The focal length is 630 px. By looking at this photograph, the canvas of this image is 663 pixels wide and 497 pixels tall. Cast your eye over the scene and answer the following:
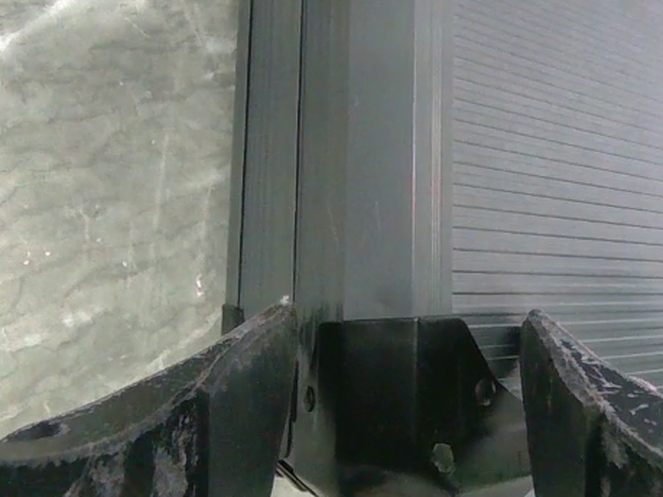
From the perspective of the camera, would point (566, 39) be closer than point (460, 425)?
No

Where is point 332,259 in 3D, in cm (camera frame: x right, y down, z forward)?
(0.1, 0.2, 14.1)

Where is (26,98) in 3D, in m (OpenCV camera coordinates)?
(-0.085, -0.043, 0.191)

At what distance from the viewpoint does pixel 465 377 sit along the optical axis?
0.135 metres

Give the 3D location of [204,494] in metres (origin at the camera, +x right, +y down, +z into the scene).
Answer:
(-0.018, 0.036, 0.095)

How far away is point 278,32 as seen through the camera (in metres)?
0.179

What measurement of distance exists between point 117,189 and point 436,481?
13.0 cm

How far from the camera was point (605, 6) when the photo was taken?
169 mm

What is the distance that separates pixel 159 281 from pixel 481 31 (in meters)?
0.124

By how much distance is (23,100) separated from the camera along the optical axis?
0.191 meters

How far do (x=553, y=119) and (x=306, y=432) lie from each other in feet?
0.327

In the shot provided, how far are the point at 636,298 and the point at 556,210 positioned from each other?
4.0 cm

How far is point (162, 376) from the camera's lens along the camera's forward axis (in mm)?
104

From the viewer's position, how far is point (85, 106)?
0.651ft

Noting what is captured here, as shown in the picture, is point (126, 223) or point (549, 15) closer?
point (549, 15)

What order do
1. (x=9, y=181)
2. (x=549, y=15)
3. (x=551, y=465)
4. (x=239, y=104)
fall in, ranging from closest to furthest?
1. (x=551, y=465)
2. (x=549, y=15)
3. (x=9, y=181)
4. (x=239, y=104)

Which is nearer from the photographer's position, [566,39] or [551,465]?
[551,465]

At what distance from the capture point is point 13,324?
187mm

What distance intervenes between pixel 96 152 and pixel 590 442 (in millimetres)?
169

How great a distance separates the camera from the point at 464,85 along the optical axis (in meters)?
0.143

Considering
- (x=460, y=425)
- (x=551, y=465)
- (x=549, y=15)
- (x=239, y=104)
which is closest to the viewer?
(x=551, y=465)

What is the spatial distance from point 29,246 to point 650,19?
195 mm

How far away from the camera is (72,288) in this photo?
7.66 inches
